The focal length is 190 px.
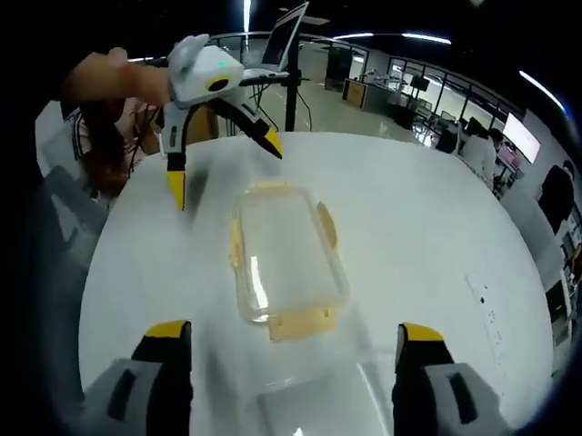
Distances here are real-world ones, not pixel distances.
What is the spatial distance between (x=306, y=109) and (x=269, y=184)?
3.66m

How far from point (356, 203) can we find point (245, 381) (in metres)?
0.27

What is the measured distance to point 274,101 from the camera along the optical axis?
3.20 meters

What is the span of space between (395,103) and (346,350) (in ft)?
17.60

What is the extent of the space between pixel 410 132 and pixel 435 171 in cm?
420.1

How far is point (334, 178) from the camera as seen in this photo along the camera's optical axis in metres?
0.32

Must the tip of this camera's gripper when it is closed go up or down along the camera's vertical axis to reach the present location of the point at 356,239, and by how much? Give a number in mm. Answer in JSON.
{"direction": "up", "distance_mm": 46}

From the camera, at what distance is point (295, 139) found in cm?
41.0

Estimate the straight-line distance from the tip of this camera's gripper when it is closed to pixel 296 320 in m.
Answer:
0.04

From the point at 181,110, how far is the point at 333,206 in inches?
9.48

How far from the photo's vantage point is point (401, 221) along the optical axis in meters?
0.26

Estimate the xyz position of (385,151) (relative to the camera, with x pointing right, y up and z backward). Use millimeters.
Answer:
(246, 216, -432)

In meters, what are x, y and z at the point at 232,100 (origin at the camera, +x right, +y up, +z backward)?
(-0.080, 0.177, -0.202)

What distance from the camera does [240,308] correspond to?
0.17 m

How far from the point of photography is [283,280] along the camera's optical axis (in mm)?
190

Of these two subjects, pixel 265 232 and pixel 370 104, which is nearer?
pixel 265 232

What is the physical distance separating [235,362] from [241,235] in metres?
0.14

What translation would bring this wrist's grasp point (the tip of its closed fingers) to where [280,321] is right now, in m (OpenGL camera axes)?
(-0.022, -0.024, -0.031)

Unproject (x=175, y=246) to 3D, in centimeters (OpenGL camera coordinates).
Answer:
(-14.4, -1.8, -20.4)

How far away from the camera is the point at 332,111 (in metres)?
3.23

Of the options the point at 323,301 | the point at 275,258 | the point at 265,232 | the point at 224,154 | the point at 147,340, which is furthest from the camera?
the point at 224,154

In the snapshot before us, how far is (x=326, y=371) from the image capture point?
13.5 cm

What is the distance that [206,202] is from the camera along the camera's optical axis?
25.7 cm

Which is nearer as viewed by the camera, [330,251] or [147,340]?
[147,340]

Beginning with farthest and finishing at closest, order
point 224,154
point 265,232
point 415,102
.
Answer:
point 415,102
point 224,154
point 265,232

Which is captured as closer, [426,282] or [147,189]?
[426,282]

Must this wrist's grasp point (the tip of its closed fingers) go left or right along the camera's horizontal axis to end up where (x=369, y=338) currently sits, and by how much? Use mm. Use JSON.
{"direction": "right", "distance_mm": 64}
